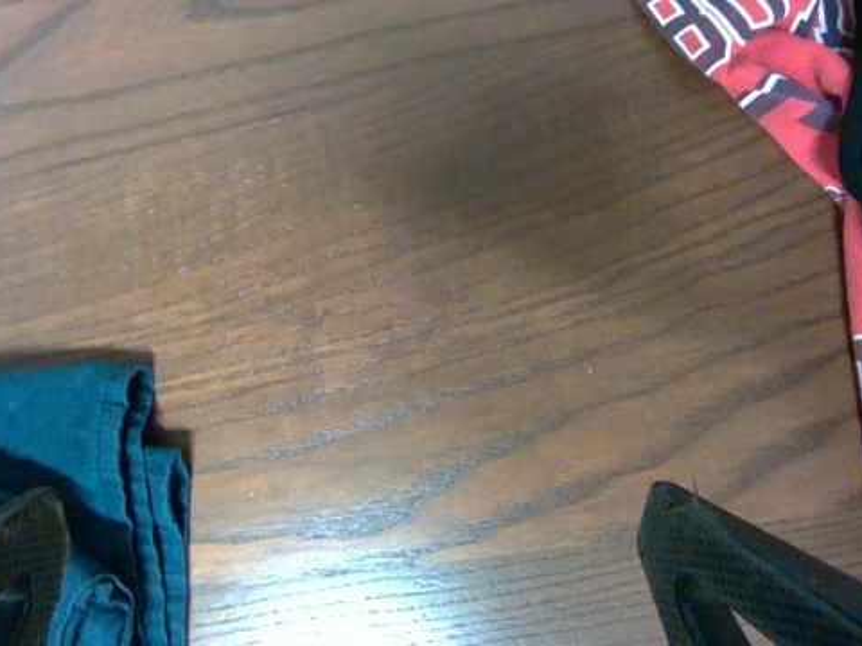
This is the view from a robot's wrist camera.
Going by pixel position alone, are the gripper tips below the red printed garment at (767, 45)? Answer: yes
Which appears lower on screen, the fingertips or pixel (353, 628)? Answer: pixel (353, 628)
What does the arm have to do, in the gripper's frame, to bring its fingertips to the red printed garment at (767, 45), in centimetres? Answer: right by 14.2 cm; up by 7.5 cm; forward by 14.7 cm
